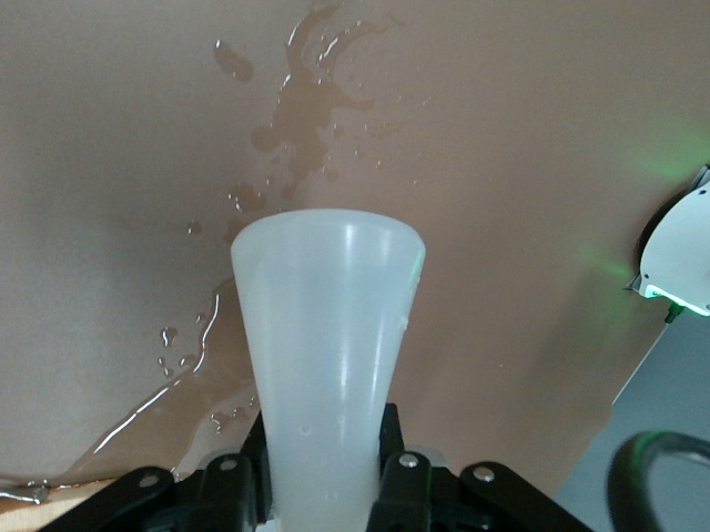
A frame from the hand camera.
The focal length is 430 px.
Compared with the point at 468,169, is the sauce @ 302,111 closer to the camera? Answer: Yes.
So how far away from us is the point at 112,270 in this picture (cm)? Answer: 30.3 centimetres.
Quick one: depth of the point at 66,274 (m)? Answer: 0.291 metres.
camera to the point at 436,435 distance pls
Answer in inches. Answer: 23.5 inches.
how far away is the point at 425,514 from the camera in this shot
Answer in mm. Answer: 89 millimetres.
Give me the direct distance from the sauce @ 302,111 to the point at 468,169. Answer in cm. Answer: 16.6 centimetres.
